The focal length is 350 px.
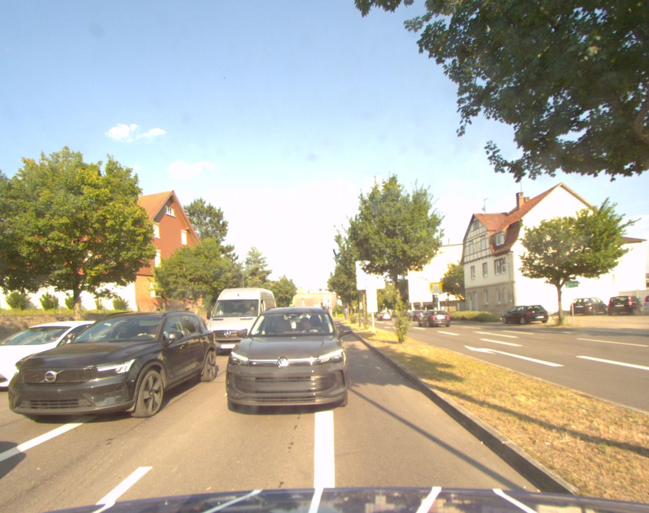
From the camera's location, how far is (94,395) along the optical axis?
14.0 feet

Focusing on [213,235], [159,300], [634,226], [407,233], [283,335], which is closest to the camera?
[283,335]

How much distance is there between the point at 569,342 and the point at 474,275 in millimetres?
28924

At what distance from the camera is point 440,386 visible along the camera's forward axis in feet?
20.6

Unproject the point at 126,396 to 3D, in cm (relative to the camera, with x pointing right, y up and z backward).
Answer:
(-270, -189, -444)

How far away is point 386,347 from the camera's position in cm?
1313

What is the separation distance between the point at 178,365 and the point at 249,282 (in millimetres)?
39972

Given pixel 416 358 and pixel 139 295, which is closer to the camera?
pixel 416 358

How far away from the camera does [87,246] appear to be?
16.1 metres

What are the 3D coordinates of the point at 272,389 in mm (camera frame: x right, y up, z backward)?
(-702, -1763, -4385)

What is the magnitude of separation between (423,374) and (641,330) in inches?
675

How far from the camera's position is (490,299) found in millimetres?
37483

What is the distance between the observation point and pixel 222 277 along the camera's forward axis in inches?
1011

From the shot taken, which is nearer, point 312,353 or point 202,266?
point 312,353

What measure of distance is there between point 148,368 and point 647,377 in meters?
9.88

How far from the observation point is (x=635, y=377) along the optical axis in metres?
7.28

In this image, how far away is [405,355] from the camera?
10.8 m

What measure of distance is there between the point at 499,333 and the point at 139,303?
29.9m

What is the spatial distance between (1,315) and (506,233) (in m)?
39.8

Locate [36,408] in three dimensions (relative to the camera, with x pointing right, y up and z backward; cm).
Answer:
(-367, -192, -410)

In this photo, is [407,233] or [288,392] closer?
[288,392]

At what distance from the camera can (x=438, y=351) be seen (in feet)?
38.0

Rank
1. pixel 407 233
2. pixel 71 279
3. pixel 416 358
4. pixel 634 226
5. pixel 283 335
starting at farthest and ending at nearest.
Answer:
pixel 634 226
pixel 71 279
pixel 407 233
pixel 416 358
pixel 283 335
